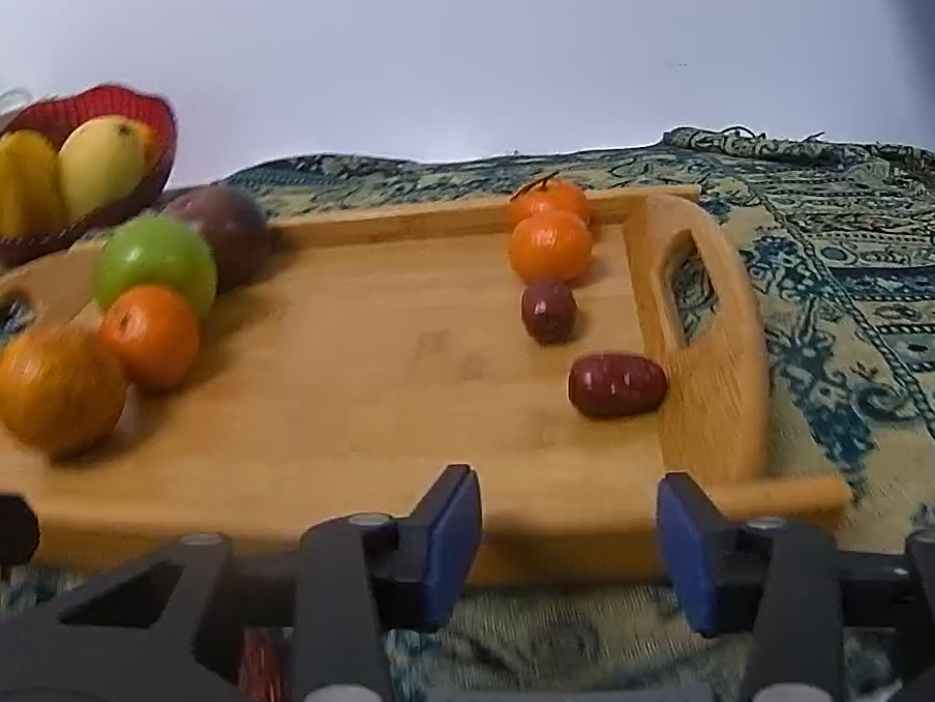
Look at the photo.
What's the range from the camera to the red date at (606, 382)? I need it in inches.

Approximately 9 in

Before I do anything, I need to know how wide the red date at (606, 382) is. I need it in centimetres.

Approximately 2 cm

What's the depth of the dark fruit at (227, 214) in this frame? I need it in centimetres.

Approximately 36 cm

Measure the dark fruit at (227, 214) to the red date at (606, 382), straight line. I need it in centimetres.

Approximately 23 cm

